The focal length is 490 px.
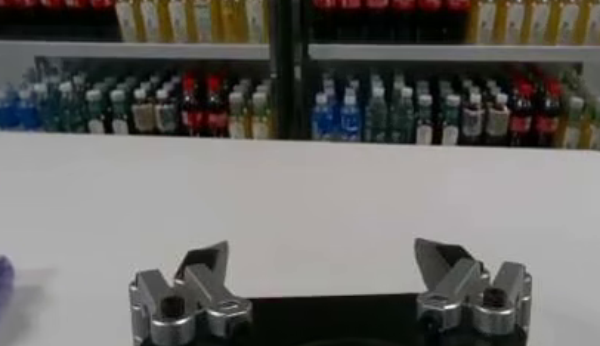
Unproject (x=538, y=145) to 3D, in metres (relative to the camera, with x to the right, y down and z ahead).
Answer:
(0.705, -0.081, 1.396)

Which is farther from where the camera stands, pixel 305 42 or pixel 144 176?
pixel 305 42

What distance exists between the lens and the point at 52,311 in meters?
0.37

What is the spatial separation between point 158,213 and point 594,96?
4.394 ft

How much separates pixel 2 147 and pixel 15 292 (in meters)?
0.30

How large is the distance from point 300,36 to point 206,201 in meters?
0.90

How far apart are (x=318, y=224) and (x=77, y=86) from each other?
130.9cm

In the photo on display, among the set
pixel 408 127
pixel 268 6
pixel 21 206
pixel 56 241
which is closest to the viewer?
pixel 56 241

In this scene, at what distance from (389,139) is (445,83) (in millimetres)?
253

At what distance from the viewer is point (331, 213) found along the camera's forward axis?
1.546ft

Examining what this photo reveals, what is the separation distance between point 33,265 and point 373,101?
1096mm

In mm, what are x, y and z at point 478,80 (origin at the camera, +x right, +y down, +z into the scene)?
(563, -291, 1509)

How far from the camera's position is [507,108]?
1370 mm

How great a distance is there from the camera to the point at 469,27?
1.31 metres

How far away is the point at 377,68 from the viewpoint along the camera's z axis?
1571 millimetres

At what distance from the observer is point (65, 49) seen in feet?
4.62

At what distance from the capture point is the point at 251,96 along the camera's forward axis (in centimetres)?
151.0

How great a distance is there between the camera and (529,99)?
4.399 feet

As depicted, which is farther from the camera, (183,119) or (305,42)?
(183,119)

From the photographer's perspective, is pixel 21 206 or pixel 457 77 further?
pixel 457 77

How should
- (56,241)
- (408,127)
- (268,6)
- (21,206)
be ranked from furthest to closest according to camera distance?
(408,127) > (268,6) > (21,206) > (56,241)

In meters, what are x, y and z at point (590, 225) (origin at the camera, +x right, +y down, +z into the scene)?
(0.272, 0.049, 0.438)

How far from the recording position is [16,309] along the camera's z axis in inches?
14.75
